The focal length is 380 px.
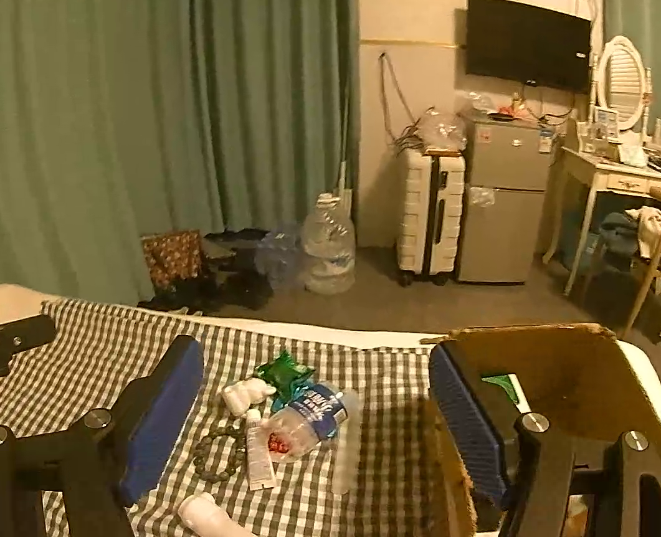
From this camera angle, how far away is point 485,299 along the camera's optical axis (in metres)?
1.75

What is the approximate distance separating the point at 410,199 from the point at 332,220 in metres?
0.36

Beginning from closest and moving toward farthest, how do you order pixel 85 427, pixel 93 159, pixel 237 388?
pixel 85 427 → pixel 237 388 → pixel 93 159

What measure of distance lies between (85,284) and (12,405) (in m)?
0.84

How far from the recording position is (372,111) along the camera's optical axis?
1902 millimetres

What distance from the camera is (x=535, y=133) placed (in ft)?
4.89

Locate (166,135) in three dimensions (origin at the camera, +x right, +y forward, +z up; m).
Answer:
(-0.841, 1.772, 0.675)

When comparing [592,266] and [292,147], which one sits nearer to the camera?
[592,266]

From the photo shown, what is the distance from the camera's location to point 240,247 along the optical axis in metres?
2.18

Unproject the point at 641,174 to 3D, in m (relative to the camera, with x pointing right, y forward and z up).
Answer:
(1.517, 1.378, 0.417)

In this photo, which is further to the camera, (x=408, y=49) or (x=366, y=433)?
(x=408, y=49)

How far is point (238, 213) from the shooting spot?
2324 mm

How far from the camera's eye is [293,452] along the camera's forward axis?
43.7 cm

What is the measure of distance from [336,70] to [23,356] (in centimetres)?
188.1

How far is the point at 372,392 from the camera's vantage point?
52.5 cm

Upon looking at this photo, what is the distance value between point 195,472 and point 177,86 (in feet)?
6.38

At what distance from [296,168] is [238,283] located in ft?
2.56

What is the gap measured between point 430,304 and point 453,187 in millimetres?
539

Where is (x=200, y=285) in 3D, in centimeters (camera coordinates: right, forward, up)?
(-57.4, 165.2, -7.8)

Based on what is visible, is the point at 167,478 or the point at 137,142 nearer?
the point at 167,478

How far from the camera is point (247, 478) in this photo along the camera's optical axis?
1.365 feet

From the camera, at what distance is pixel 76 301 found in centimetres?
68.0

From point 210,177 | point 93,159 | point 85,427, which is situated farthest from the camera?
point 210,177
